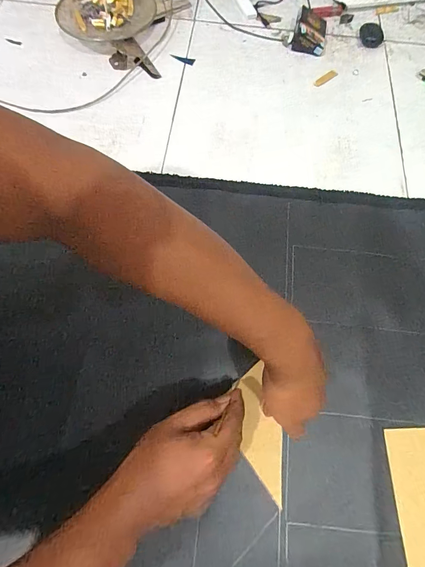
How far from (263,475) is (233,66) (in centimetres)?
63.6

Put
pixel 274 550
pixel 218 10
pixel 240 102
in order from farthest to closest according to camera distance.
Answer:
pixel 218 10, pixel 240 102, pixel 274 550

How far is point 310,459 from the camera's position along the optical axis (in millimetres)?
419

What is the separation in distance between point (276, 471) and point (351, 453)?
9.0cm

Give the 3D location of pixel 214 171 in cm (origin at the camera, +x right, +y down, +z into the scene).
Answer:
(0.5, -18.6, 50.3)

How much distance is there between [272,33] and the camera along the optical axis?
0.580 m

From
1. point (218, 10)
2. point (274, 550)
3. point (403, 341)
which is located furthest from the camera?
point (218, 10)

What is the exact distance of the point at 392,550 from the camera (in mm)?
393

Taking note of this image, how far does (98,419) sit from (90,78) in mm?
557

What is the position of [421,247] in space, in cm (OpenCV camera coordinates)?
(31.0, -5.8, 46.0)

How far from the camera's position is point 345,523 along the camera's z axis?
40.4 cm

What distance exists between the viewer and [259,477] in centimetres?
40.6

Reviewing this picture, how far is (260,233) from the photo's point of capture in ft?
1.559

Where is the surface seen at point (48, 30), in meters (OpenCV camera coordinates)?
(-0.312, -0.484, 0.554)

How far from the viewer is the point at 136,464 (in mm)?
328

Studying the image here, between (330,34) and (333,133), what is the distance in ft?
0.868

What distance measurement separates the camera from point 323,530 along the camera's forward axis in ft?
1.325

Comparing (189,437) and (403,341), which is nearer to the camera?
(189,437)

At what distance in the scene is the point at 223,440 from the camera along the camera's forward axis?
13.29 inches

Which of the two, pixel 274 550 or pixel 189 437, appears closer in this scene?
pixel 189 437

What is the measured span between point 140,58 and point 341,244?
0.500 m

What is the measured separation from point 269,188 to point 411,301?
0.851 ft

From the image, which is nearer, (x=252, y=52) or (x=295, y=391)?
(x=295, y=391)
